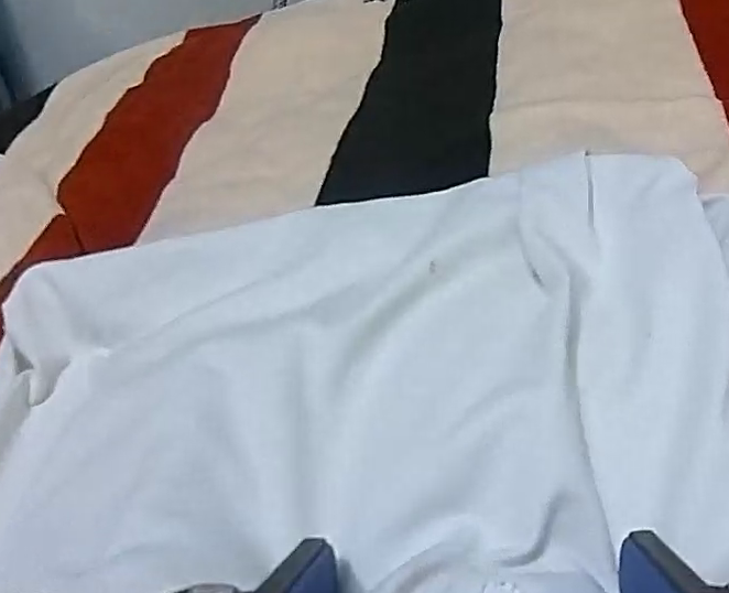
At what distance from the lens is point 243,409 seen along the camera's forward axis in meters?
0.204

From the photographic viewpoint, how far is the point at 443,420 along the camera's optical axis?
18.2 centimetres

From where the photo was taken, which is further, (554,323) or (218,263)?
(218,263)

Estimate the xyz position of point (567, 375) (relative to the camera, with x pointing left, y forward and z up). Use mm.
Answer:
(-46, 180, -17)

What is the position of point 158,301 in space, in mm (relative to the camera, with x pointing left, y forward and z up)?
(74, 285, -1)

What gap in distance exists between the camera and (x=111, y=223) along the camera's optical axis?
1.456 ft

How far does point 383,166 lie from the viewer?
1.254 feet

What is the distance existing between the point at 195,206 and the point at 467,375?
0.269 metres

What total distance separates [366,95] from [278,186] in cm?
10.3

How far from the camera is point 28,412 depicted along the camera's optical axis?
0.284m

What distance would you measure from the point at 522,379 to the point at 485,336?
0.017 metres

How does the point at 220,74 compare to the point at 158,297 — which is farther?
the point at 220,74

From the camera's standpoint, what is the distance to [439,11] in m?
0.552

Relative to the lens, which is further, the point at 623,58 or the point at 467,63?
the point at 467,63

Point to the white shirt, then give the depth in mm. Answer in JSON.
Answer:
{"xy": [396, 385], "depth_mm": 194}

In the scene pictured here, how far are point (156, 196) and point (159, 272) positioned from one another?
0.173 metres

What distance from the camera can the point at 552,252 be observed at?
0.205m

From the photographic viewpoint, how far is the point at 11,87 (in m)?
1.890
